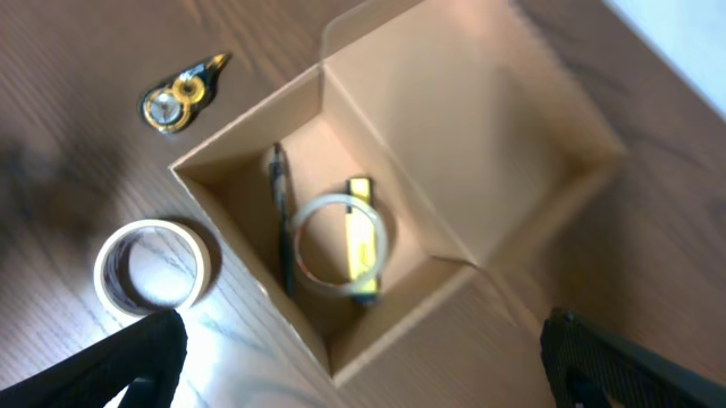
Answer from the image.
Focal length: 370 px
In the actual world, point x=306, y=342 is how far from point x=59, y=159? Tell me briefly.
A string stretched from point x=306, y=342 to point x=59, y=159 would measure 11.4 inches.

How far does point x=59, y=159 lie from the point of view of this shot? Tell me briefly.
The camera sees point x=59, y=159 at a depth of 13.3 inches.

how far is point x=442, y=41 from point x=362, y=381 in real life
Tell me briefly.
Point x=362, y=381 and point x=442, y=41 are 12.4 inches apart.

